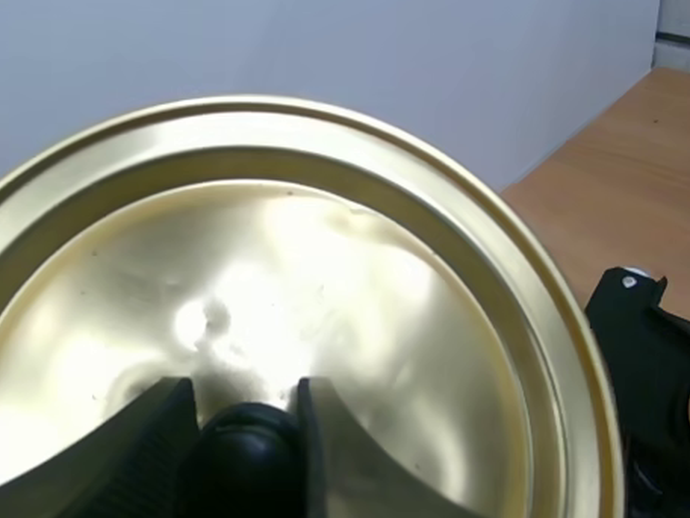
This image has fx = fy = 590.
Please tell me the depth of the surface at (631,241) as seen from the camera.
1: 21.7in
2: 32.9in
1: 21.7in
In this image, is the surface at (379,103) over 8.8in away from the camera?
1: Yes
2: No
1: Yes
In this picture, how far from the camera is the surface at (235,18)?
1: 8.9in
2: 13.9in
2: 13.9in
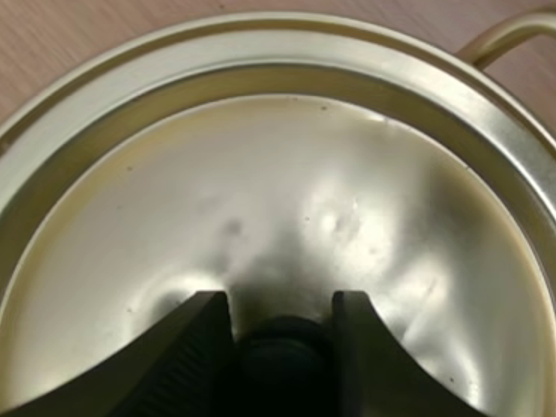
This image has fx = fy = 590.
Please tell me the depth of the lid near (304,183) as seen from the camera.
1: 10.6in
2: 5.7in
2: 5.7in
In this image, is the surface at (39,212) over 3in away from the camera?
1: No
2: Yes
2: Yes
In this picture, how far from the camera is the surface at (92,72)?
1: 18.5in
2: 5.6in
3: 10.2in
2: 5.6in
